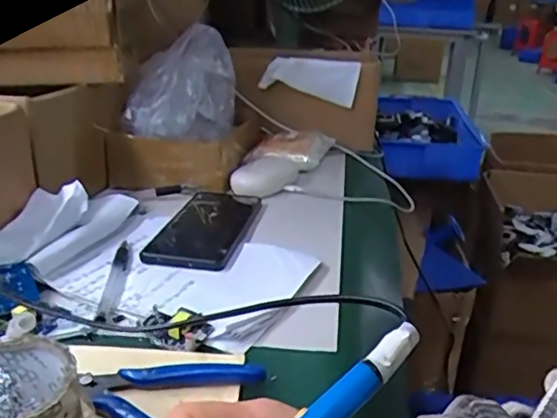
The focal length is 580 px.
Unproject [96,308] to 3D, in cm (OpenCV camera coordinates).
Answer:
(-14.1, 7.7, 44.9)

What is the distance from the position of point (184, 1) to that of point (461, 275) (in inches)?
24.89

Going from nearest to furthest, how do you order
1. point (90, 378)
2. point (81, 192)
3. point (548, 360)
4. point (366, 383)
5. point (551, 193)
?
1. point (366, 383)
2. point (90, 378)
3. point (81, 192)
4. point (548, 360)
5. point (551, 193)

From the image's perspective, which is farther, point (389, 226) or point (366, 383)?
point (389, 226)

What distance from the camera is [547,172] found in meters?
1.408

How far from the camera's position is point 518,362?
118.4cm

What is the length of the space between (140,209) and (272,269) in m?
0.185

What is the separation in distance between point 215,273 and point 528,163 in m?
1.139

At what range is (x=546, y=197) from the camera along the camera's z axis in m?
1.369

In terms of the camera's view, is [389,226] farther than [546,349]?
No

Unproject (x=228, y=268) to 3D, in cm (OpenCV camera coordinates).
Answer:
(-4.4, 5.1, 50.2)

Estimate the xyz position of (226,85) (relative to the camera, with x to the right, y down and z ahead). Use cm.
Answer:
(-6.6, -15.5, 73.2)

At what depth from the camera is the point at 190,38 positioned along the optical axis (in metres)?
0.670

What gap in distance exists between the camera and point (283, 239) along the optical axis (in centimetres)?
66.7

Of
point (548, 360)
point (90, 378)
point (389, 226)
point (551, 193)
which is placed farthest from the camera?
point (551, 193)

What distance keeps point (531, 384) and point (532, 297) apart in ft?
0.597

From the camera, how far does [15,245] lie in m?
0.487

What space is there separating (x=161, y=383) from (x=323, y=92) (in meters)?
0.530

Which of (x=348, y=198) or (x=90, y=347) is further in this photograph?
(x=348, y=198)

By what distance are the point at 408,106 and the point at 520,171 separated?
17.58 inches

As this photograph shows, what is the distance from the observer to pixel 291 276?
18.76 inches

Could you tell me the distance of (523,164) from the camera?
140.7 centimetres

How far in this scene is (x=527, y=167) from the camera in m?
1.403
